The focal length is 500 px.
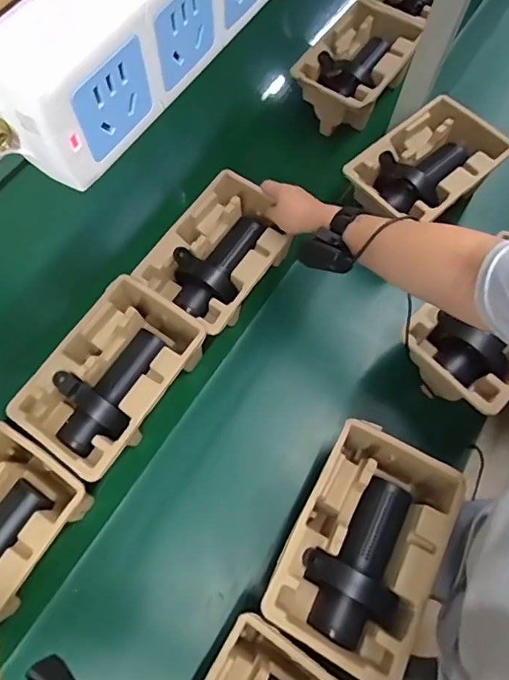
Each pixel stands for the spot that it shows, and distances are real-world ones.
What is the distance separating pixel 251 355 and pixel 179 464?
20.9 centimetres

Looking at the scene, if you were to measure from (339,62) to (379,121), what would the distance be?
257 millimetres

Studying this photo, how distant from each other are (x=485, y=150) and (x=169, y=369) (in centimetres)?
56.3

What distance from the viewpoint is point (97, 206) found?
131.5 cm

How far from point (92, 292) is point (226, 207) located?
0.893 metres

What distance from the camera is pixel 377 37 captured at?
83.8 cm

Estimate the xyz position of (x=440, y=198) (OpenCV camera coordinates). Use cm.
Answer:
(25.9, -19.8, 69.6)

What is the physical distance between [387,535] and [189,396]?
1.092 feet

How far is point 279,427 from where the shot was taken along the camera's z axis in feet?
2.795

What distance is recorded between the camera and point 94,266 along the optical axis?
4.681ft

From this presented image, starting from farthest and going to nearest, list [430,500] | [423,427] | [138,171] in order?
1. [138,171]
2. [423,427]
3. [430,500]

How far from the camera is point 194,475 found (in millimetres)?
819

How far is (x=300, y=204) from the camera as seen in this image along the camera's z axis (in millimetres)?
669

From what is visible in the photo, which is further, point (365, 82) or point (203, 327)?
point (365, 82)

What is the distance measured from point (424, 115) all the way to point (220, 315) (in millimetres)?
450

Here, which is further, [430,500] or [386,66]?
[386,66]

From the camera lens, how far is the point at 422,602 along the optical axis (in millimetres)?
537

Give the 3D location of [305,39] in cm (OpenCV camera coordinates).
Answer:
(15.2, -88.6, 141.6)

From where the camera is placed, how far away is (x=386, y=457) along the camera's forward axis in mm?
631

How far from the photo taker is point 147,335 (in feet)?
2.172

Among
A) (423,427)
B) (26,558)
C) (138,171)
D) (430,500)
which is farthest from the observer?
(138,171)

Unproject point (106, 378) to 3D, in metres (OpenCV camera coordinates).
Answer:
(-0.195, 0.050, 0.648)

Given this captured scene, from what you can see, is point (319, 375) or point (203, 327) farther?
point (319, 375)
